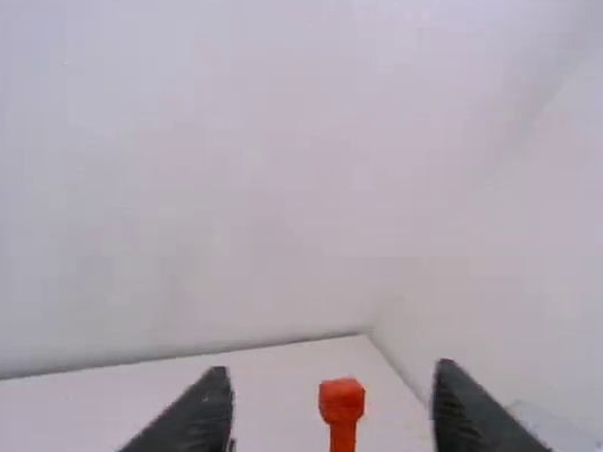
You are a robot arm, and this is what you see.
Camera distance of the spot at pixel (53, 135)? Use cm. 39.8 cm
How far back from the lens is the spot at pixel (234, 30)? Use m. 0.430 m
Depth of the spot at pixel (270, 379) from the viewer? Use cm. 75.4 cm
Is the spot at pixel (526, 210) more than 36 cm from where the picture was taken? yes
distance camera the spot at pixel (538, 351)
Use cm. 81.6 cm
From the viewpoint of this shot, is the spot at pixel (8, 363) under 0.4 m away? no
